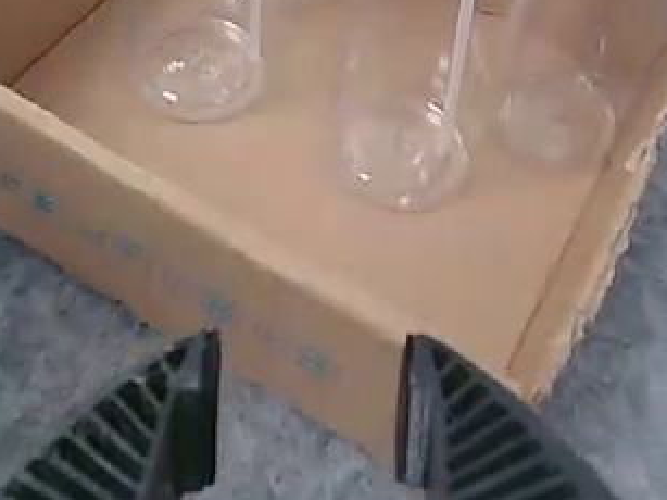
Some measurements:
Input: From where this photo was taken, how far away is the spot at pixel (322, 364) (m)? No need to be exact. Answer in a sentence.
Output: The depth is 0.20 m.
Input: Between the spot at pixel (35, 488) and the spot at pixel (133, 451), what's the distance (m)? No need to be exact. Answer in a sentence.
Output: My estimate is 0.01 m.
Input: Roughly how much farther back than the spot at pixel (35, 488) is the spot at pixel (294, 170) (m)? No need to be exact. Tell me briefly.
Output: Estimated 0.17 m.
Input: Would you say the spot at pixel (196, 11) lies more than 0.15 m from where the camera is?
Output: Yes.
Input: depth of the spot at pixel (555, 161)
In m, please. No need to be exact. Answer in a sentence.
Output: I'd say 0.28 m.
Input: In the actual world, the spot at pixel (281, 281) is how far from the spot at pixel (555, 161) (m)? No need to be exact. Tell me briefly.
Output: Close to 0.12 m.
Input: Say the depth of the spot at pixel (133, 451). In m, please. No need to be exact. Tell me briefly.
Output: Depth: 0.10 m.
